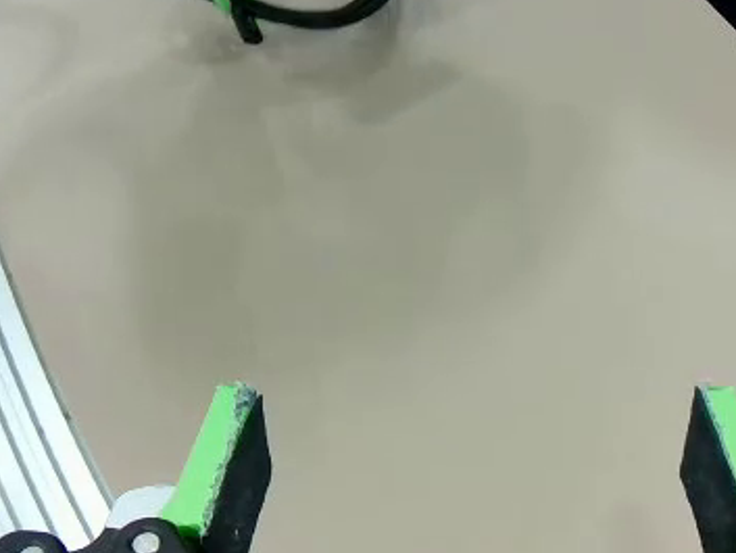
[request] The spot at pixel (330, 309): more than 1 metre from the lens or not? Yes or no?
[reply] no
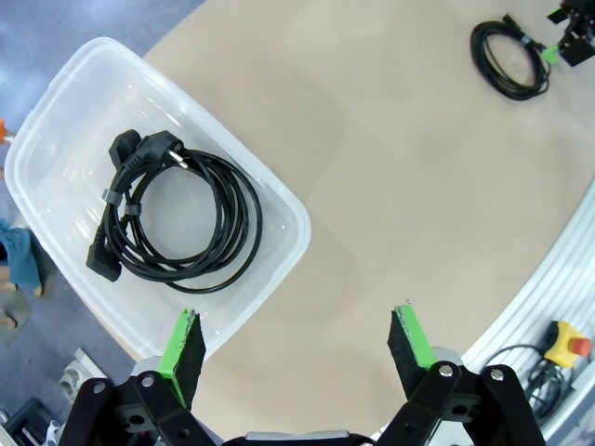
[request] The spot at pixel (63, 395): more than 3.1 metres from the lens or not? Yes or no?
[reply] no
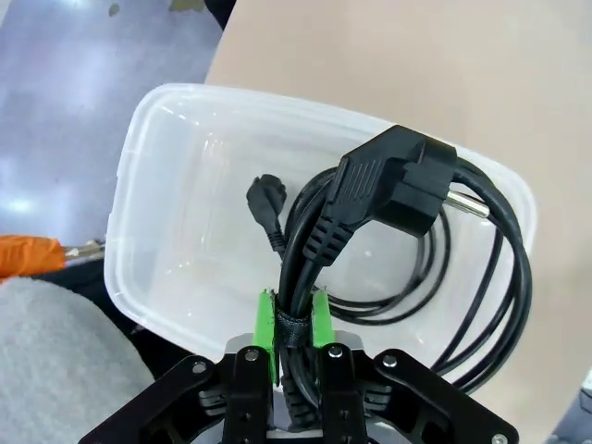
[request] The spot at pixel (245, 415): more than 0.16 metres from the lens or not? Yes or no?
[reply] no
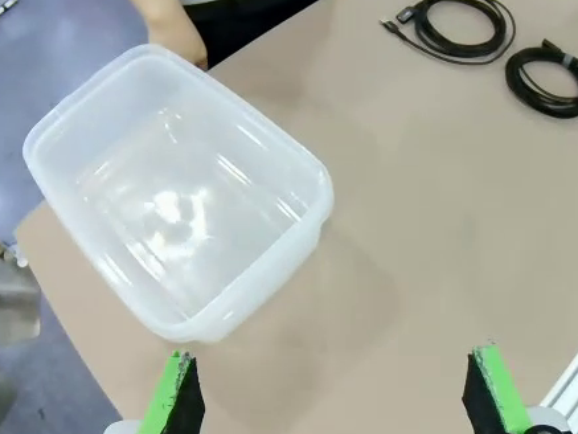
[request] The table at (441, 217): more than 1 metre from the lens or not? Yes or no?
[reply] no
